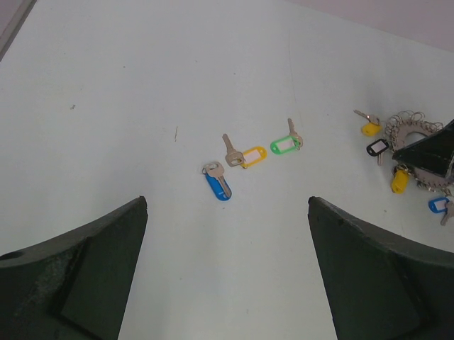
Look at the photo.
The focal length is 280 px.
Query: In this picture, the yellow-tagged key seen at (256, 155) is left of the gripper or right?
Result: Right
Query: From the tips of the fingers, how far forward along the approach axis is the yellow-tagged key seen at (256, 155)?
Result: 19.5 centimeters
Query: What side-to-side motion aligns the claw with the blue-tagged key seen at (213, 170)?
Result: Left by 1.9 centimeters
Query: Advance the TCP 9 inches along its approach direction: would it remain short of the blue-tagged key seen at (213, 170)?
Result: Nope
